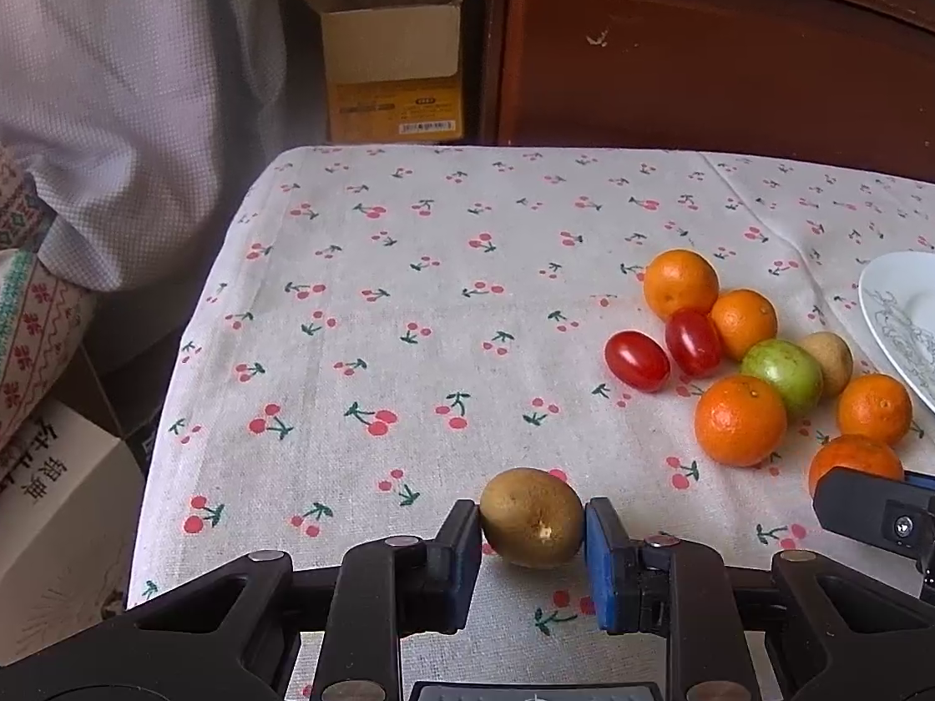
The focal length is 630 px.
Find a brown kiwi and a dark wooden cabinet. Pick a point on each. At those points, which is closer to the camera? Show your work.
Brown kiwi: at (532, 516), depth ~ 14.3 cm
Dark wooden cabinet: at (729, 46), depth ~ 39.6 cm
Compare the depths: 14.3 < 39.6
Answer: brown kiwi
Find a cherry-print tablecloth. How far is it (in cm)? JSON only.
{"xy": [403, 321], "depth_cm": 24.9}
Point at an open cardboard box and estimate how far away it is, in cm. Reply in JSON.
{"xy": [394, 37], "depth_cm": 47.9}
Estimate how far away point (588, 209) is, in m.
0.34
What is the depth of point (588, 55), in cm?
39.8
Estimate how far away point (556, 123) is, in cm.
42.9
